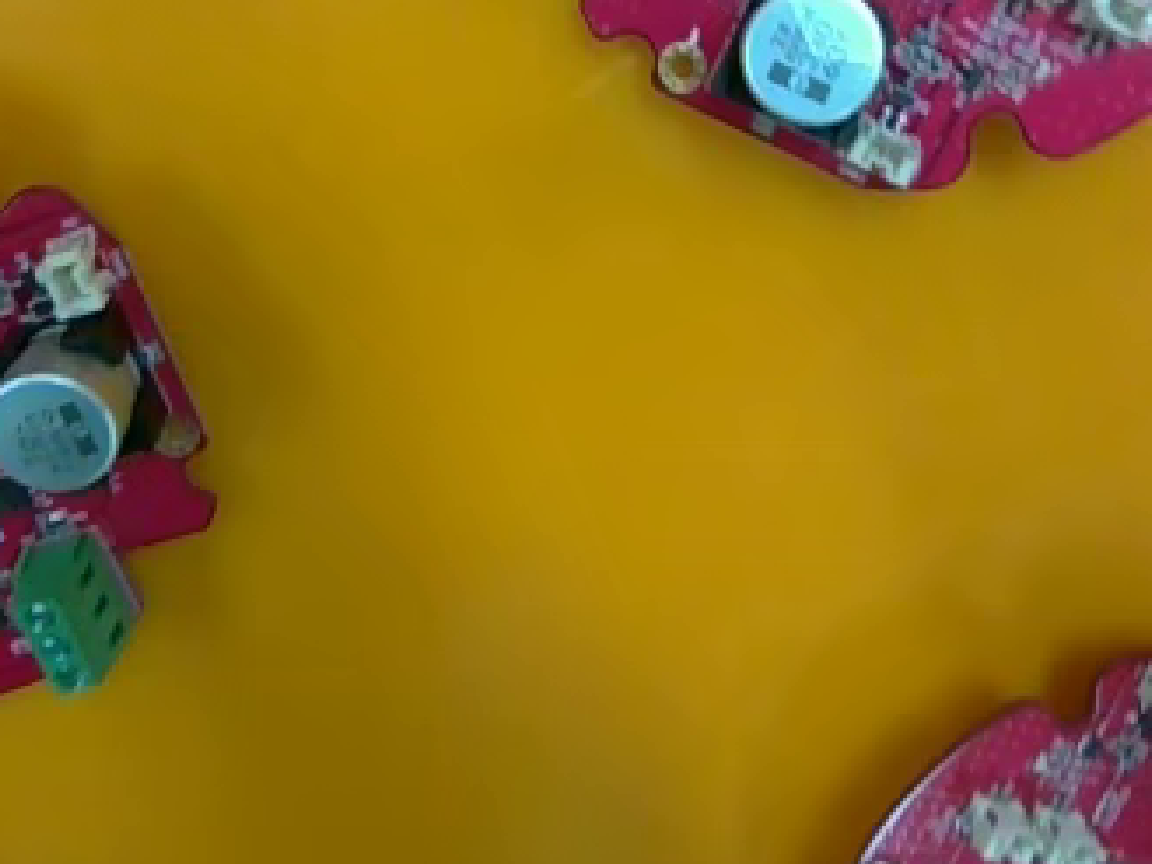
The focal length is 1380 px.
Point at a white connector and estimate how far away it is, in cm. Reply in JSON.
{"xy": [68, 274], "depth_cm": 16.5}
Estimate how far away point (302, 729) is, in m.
0.20
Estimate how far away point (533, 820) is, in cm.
20.9
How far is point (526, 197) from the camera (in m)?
0.18
